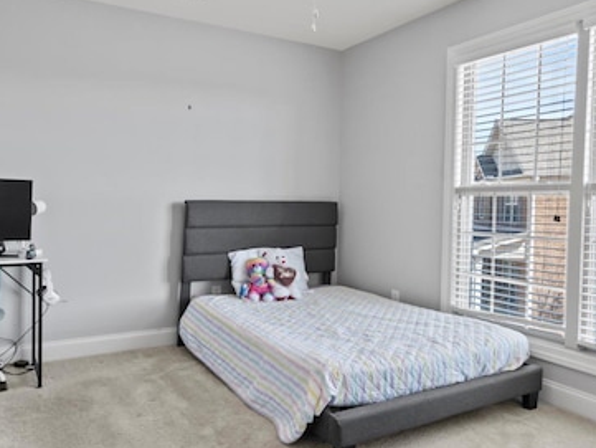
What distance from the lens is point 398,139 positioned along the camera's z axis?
13.8 feet

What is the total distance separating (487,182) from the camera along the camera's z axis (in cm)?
356

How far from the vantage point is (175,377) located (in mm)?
3307

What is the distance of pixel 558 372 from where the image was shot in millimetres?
3104

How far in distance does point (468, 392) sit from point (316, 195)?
97.6 inches

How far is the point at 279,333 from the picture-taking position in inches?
117

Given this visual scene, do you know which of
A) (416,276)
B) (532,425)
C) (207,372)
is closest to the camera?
(532,425)

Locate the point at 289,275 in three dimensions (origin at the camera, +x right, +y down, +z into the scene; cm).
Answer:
(-8, 42, 406)

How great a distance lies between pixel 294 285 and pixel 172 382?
1.28 metres

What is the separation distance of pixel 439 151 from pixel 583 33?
118 centimetres

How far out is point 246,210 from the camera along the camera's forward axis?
13.8 ft

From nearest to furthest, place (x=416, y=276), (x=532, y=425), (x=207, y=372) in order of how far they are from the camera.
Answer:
(x=532, y=425) → (x=207, y=372) → (x=416, y=276)

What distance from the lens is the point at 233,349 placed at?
3.11 meters

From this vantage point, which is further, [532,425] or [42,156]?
[42,156]

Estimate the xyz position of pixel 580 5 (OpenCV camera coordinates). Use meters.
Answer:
(1.59, -1.24, 2.91)

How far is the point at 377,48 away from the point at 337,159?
108 centimetres

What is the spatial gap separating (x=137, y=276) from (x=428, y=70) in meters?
2.80

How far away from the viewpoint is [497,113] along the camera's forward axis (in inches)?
137

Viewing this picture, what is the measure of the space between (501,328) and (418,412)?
0.99m

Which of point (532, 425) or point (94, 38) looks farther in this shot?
point (94, 38)

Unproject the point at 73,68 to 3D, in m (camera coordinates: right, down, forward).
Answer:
(-1.66, -1.15, 3.52)

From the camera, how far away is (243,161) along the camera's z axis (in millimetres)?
4339
